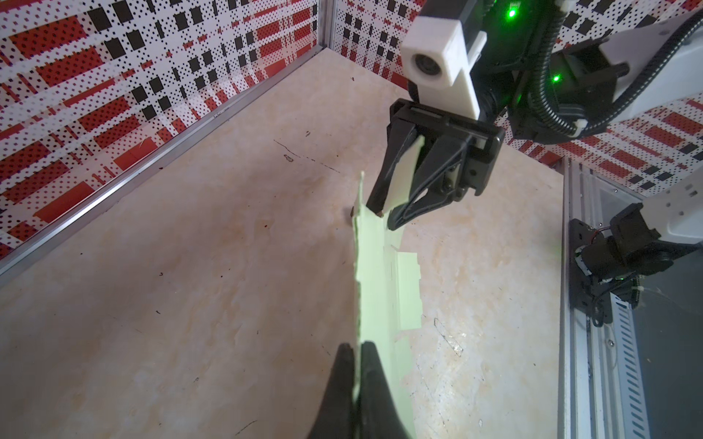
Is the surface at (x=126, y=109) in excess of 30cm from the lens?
yes

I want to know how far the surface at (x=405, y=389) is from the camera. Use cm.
~32.8cm

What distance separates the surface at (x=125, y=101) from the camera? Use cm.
~38.5cm

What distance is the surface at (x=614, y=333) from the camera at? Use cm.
~43.0cm

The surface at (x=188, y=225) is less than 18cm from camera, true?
no

